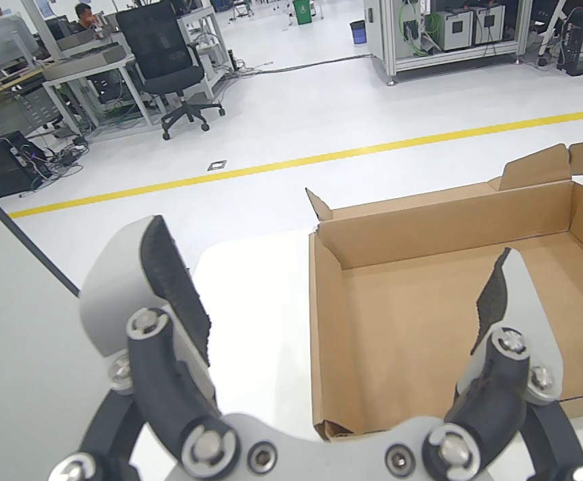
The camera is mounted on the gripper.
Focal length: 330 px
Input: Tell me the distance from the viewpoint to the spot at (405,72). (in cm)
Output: roughly 293.6 cm
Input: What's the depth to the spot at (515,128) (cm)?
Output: roughly 184.4 cm
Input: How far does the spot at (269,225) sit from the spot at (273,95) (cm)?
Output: roughly 202.7 cm
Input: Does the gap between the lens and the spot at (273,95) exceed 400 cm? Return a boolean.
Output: false
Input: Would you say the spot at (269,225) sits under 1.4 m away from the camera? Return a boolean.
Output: false
